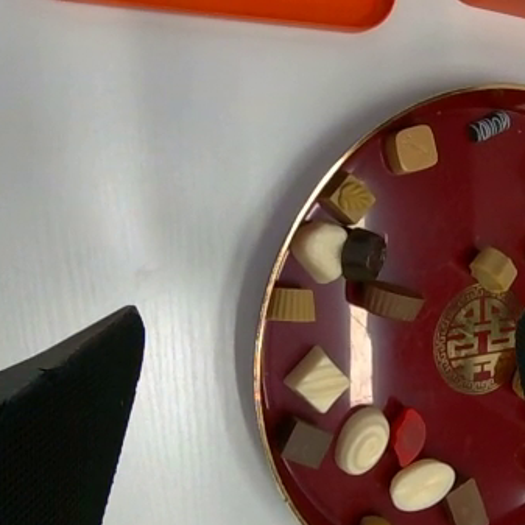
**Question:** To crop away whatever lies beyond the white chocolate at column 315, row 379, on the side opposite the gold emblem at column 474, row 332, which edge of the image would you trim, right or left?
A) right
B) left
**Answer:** B

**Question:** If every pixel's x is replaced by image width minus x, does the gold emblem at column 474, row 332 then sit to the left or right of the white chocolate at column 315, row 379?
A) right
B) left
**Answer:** B

